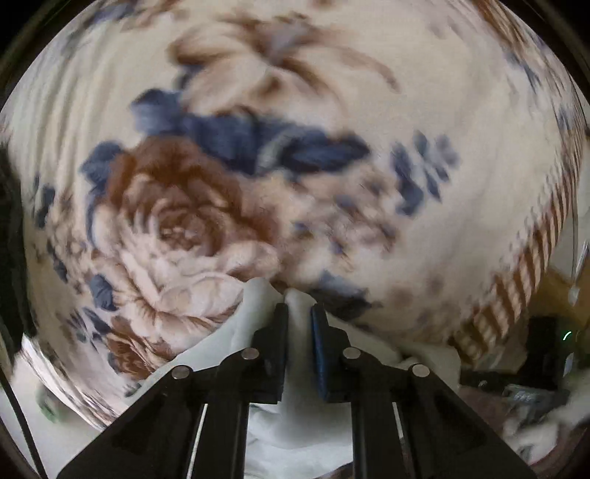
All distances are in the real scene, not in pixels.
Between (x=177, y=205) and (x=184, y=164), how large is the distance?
27 mm

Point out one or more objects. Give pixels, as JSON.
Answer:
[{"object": "floral blanket", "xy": [258, 147]}, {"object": "pale mint pants", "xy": [295, 424]}]

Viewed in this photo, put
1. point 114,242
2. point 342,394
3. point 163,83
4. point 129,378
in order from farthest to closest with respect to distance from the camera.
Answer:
1. point 129,378
2. point 114,242
3. point 163,83
4. point 342,394

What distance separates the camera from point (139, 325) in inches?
6.20

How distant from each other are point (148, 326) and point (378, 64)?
0.881ft

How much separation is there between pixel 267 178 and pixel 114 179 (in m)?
0.115

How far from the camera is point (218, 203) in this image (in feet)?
0.438

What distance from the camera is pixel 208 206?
13.2 centimetres

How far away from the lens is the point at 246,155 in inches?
4.97

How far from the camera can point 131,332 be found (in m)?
0.165

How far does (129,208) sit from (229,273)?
89mm

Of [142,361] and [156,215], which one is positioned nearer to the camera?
[156,215]

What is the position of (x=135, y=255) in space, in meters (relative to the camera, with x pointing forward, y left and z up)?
(0.137, 0.124, -0.006)

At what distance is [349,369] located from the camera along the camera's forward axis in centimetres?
7.2

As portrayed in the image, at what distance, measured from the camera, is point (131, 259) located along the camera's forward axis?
0.456ft

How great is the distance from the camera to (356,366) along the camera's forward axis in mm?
70

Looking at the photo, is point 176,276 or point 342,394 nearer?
point 342,394

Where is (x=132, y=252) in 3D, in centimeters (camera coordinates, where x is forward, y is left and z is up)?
(13.7, 12.7, -0.4)
